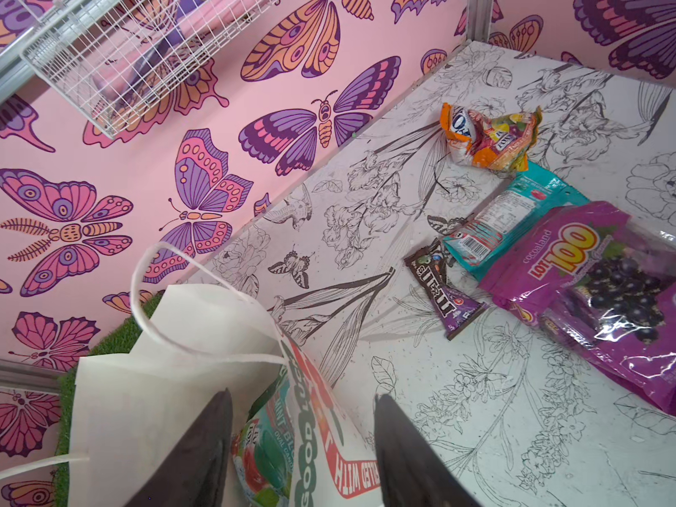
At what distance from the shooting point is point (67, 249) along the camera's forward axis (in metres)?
0.44

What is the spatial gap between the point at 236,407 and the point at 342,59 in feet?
1.99

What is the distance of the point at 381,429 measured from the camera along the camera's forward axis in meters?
0.09

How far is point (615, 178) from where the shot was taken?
43.1cm

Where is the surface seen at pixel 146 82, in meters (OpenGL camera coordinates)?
(-0.191, 0.160, -0.258)

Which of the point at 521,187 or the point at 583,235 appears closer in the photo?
the point at 583,235

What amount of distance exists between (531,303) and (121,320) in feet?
2.44

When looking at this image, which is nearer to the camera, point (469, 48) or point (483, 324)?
point (483, 324)

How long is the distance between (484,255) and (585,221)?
0.351 ft

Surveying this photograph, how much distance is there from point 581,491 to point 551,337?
13.4 centimetres

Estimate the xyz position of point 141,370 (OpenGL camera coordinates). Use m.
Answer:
(-0.168, -0.094, -0.225)

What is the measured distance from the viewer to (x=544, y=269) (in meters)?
0.32

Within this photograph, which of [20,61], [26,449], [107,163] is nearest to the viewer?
[20,61]

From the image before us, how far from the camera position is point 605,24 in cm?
52.9

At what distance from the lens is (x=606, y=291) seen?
30.5 cm

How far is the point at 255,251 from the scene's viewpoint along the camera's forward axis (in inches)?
22.11

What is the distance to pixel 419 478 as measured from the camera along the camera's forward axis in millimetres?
69
